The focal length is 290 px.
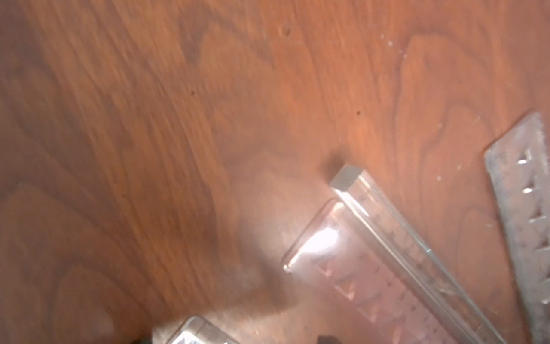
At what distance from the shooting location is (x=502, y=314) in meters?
0.156

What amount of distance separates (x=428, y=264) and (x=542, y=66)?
0.279ft

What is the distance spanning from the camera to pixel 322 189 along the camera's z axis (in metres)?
0.103

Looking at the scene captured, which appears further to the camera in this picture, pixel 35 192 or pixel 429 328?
pixel 429 328

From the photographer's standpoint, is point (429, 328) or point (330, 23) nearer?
point (330, 23)

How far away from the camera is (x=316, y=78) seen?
0.094 meters

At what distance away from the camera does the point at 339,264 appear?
4.42 inches

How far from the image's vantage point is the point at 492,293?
15.0 cm

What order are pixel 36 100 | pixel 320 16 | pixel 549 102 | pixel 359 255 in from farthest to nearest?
1. pixel 549 102
2. pixel 359 255
3. pixel 320 16
4. pixel 36 100

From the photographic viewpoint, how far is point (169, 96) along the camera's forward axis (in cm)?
7.8

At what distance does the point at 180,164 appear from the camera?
0.083 meters

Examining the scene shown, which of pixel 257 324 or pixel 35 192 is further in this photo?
pixel 257 324

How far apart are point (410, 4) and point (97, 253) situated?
0.400ft

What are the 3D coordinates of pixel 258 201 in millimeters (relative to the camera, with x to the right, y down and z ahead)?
(-6, 9, 94)

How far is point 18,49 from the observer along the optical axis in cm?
6.3

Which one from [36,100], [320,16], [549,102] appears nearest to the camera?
[36,100]

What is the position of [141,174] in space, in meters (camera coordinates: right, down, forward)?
(-0.039, 0.001, 0.079)

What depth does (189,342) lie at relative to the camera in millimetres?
95

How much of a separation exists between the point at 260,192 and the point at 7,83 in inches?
2.85

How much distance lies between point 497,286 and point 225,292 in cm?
13.3

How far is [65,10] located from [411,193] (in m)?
0.124

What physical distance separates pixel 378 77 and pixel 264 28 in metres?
0.042

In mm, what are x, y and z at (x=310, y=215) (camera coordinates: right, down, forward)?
(12, 15, 103)
